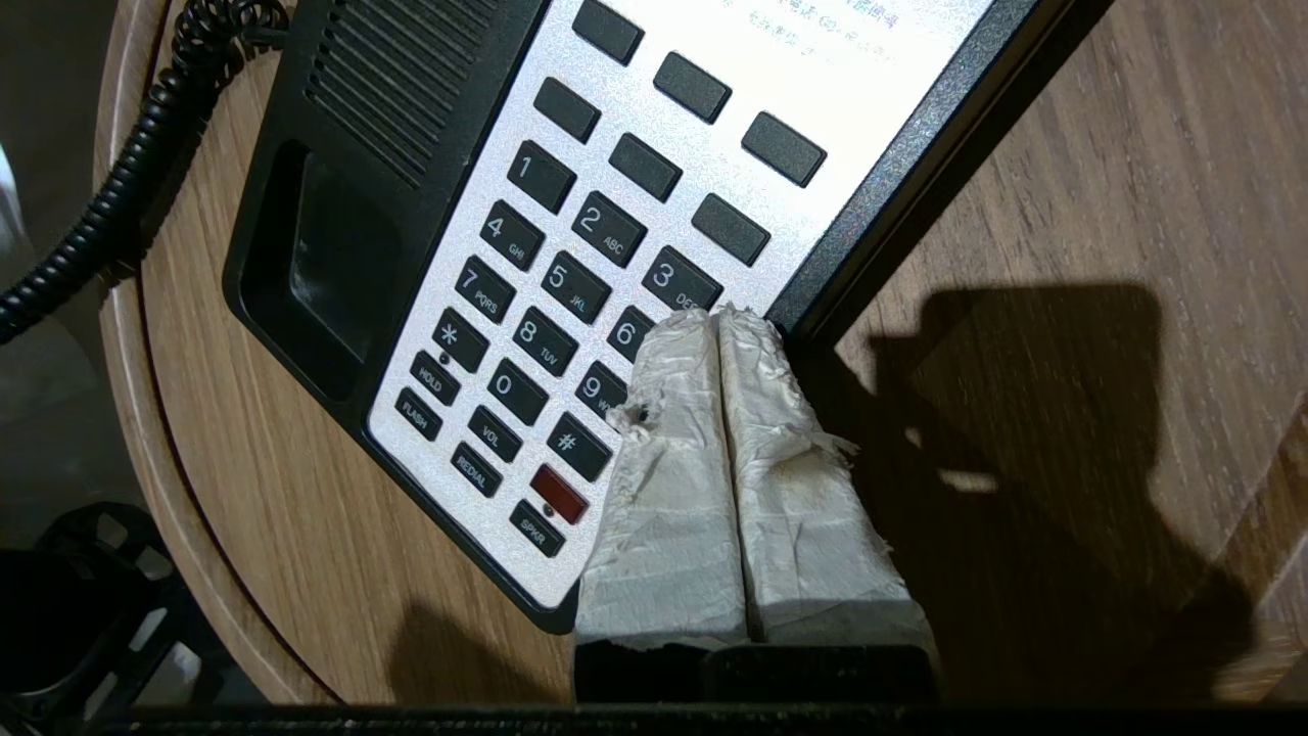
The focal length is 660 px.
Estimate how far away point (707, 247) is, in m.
0.14
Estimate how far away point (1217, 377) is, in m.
0.14
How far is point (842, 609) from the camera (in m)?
0.07
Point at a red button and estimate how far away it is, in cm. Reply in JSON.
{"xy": [552, 487], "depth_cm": 16.6}
